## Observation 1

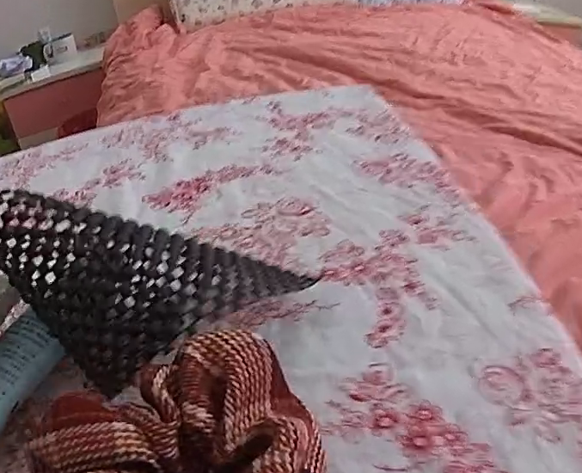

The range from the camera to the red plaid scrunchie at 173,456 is 10.7 centimetres.
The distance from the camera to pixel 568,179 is 77.2 centimetres.
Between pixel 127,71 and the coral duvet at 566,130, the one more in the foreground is the coral duvet at 566,130.
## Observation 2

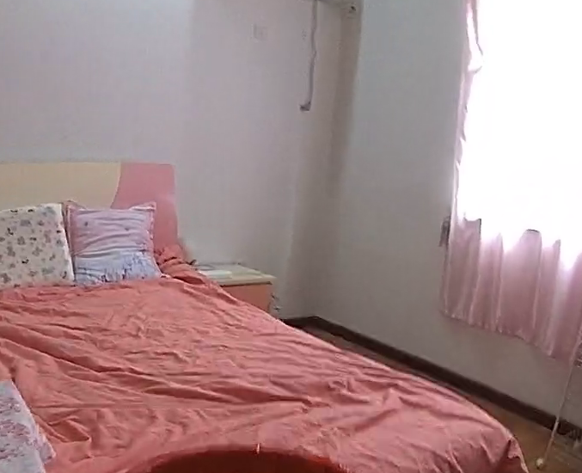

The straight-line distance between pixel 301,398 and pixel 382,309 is 198.2 centimetres.
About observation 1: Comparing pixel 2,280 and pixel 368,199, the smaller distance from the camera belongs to pixel 2,280.
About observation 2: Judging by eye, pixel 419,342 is 291.9 centimetres from the camera.
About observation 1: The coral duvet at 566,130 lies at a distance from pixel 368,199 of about 86.8 centimetres.
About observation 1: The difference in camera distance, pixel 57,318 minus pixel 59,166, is -16.7 centimetres.
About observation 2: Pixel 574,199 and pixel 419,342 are 122.1 centimetres apart.
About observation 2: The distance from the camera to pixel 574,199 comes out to 223.5 centimetres.
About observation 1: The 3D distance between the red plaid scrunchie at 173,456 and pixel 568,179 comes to 83.1 centimetres.
